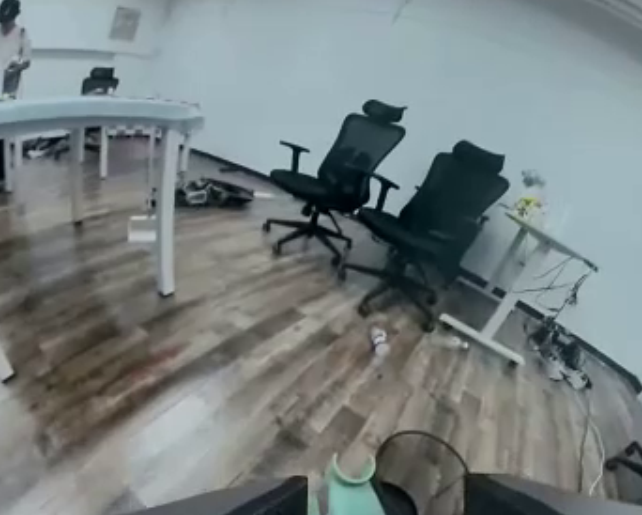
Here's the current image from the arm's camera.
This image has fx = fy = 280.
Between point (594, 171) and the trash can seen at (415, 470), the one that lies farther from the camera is point (594, 171).
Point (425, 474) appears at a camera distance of 0.61 m.
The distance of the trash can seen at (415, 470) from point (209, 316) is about 1.00 m.
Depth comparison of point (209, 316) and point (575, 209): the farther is point (575, 209).
